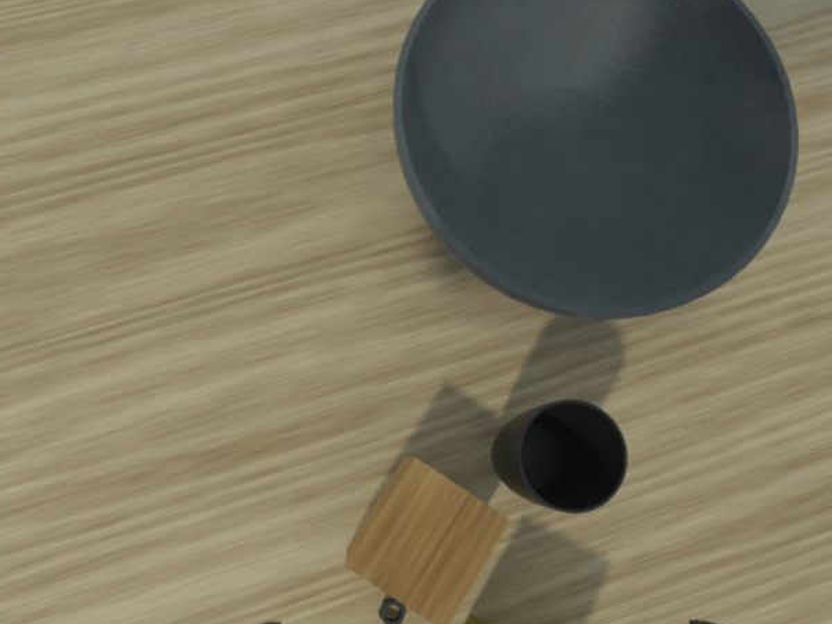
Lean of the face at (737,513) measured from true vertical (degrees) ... 90
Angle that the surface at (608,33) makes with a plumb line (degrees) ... 51
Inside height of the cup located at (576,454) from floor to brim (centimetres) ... 7
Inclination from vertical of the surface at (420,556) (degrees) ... 90
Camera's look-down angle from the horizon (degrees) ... 75
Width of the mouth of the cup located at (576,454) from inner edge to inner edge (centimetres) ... 5
